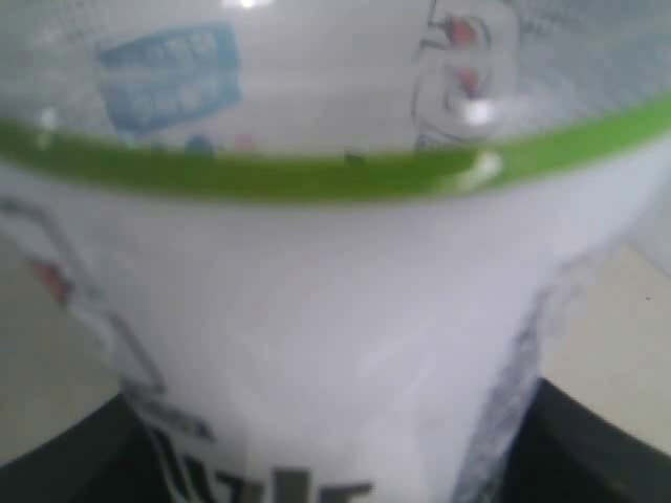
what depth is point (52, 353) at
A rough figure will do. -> I'd estimate 17 centimetres.
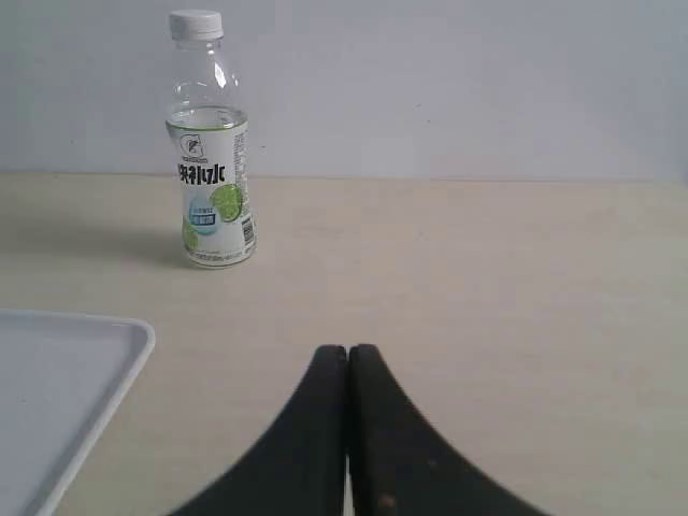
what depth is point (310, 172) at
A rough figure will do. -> I'd estimate 72 centimetres.
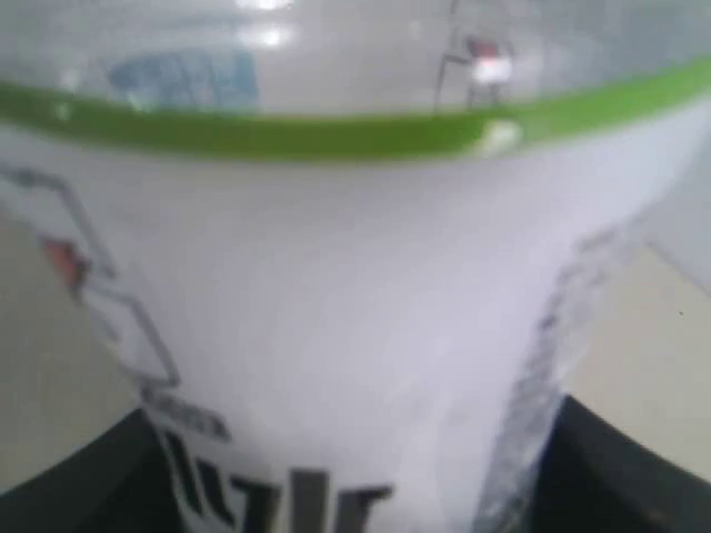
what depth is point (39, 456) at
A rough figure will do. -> I'd estimate 16 centimetres.
